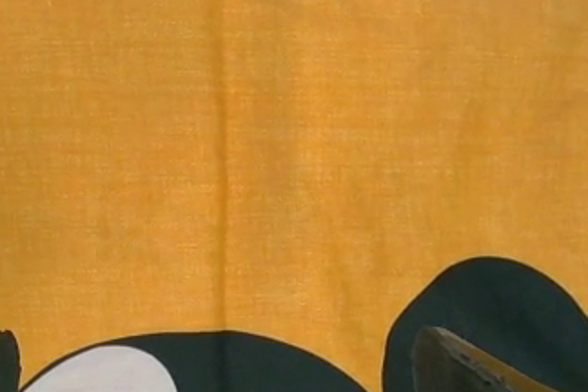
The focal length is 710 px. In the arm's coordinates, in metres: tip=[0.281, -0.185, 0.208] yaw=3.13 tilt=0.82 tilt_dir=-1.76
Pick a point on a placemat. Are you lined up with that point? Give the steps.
Placemat: at (200, 75)
Spot straight below the gripper: (144, 271)
Error right in the picture ≈ 0.027 m
Error up in the picture ≈ 0.090 m
Picture right, in the arm's axes = (cos(yaw), sin(yaw)) = (cos(3.13), sin(3.13)) = (-1.000, 0.012)
Picture up, in the arm's axes = (-sin(yaw), cos(yaw)) = (-0.012, -1.000)
Move = error right × picture right + error up × picture up = 0.027 × (-1.000, 0.012) + 0.090 × (-0.012, -1.000) = (-0.028, -0.090) m
Goal = tip + move = (0.281, -0.185) + (-0.028, -0.090) = (0.253, -0.275) m
Distance to move = √((-0.028)² + (-0.090)²) = 0.094 m
Lined up (within 0.02 m)? 0.094 ≥ 0.02, so no
